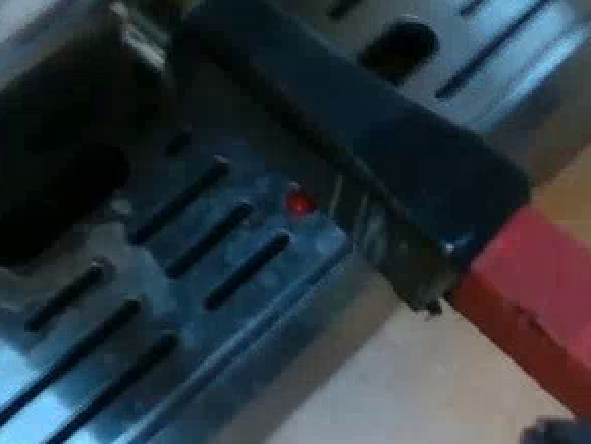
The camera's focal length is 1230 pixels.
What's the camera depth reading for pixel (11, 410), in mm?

roughly 342 mm

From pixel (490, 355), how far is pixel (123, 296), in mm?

roughly 137 mm

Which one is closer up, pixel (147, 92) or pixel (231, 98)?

pixel (231, 98)

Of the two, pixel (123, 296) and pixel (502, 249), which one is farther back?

pixel (123, 296)

